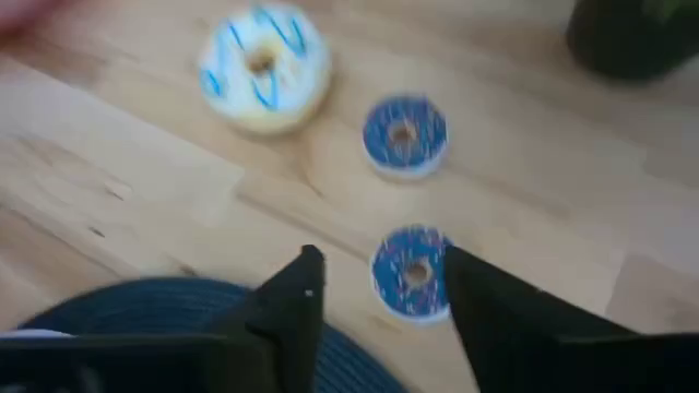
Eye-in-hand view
Aligning the claw with the larger cream donut at (264, 66) in the tool frame takes 61 millimeters to the left and 55 millimeters up.
To be level with the small blue-iced donut at (407, 272), the gripper must still advance 66 millimeters.
Measured against the claw, the small blue-iced donut at (407, 272) lies right.
In the gripper's frame, the small blue-iced donut at (407, 272) sits relative to its pointing line, up or down, at 47 millimeters down.
